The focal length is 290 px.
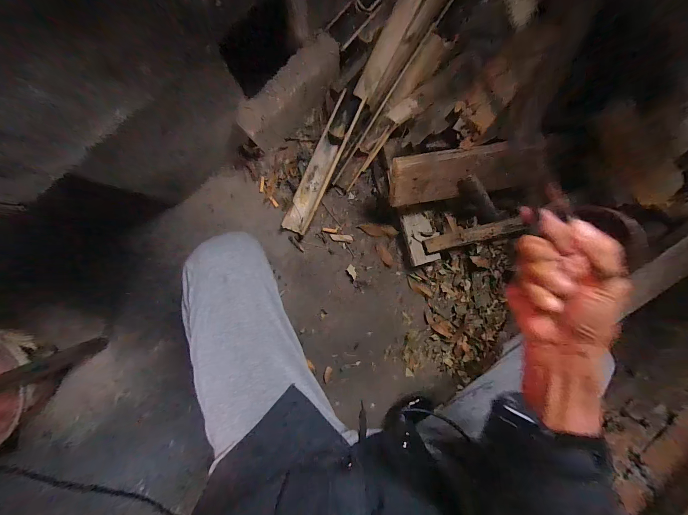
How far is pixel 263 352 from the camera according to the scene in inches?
16.72

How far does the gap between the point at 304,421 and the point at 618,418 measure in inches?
23.44

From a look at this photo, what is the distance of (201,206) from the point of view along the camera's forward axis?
671 mm

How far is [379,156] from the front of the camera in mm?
650

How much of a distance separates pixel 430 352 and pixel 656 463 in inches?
15.29

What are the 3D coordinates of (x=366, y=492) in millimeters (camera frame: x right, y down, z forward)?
(30, 305, 377)

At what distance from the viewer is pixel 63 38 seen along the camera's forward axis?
15.84 inches

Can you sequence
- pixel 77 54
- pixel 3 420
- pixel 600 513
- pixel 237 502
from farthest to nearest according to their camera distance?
pixel 3 420
pixel 77 54
pixel 237 502
pixel 600 513

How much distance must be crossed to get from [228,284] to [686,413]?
2.548 feet

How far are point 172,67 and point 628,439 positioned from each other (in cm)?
105.0

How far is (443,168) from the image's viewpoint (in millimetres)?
543

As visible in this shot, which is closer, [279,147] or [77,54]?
[77,54]

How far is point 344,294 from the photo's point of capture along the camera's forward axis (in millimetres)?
681

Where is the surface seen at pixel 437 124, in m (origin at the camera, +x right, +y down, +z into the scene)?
(0.185, -0.263, 0.576)

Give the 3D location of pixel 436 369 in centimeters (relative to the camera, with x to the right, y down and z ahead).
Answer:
(22.2, 26.8, 69.7)

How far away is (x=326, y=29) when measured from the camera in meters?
0.551

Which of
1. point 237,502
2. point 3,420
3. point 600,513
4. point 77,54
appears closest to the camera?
point 600,513

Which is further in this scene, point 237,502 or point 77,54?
point 77,54

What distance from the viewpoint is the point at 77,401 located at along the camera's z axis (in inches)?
26.49

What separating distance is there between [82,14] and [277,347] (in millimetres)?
548

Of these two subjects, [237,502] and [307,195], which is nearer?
[237,502]

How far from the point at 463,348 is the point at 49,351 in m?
0.907

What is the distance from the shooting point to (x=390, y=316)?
69.0cm
